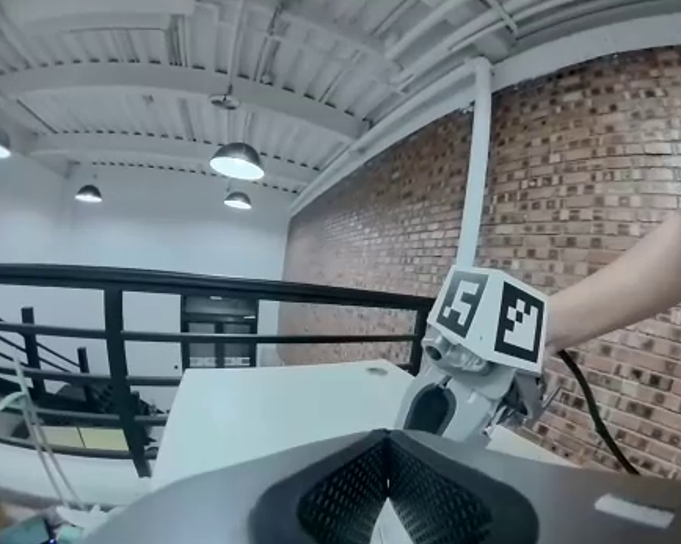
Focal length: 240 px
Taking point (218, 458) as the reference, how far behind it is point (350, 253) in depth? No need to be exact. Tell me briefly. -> 8 ft behind.
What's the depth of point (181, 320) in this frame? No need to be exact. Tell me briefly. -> 18 ft or so.
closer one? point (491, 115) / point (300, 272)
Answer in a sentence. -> The nearer one is point (491, 115).
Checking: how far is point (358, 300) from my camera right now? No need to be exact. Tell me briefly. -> 4 ft, roughly.
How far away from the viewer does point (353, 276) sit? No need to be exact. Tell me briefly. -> 8 ft or so.
